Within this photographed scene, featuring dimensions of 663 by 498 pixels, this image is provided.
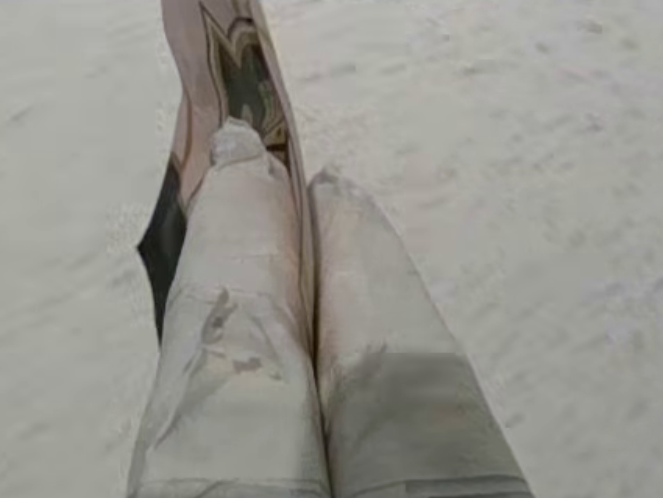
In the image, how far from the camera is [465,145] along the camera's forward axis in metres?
0.227

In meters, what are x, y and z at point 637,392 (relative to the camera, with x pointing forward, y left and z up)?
(0.228, -0.066, -0.032)

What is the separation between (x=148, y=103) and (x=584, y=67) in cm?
9.7

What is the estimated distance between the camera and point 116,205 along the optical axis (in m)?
0.234

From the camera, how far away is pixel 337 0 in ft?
0.743

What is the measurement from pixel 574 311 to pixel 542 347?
0.035 feet

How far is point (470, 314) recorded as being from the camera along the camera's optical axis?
229 mm

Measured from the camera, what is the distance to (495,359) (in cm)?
23.0

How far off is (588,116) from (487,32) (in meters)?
0.028

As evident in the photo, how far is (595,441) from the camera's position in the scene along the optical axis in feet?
0.752

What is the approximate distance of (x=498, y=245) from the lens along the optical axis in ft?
0.747

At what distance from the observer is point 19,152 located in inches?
9.23

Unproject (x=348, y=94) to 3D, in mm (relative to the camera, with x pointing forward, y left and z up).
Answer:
(228, -3, 34)

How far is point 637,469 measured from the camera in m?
0.229

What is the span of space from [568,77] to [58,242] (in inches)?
4.79

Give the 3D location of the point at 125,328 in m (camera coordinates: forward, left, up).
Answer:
(0.236, 0.050, -0.019)
